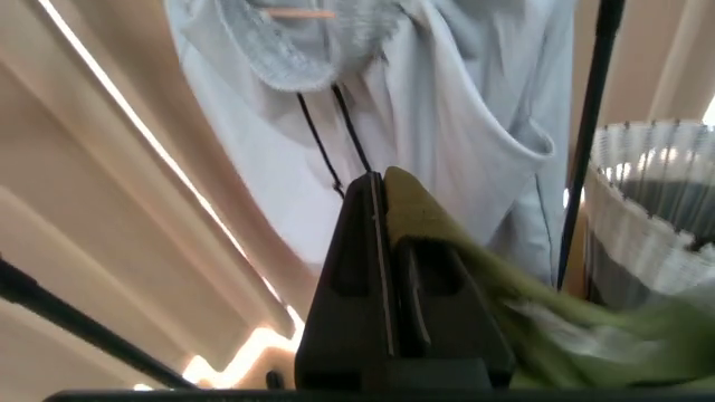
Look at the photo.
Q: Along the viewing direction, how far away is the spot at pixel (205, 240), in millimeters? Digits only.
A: 735
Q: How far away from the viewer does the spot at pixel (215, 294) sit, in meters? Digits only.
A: 0.857
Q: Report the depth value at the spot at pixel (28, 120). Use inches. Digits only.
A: 19.7
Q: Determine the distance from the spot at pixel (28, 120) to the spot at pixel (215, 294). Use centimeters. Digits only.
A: 50.3
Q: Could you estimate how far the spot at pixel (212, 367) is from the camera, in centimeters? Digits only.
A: 101.2
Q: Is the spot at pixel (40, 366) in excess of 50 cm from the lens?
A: Yes.
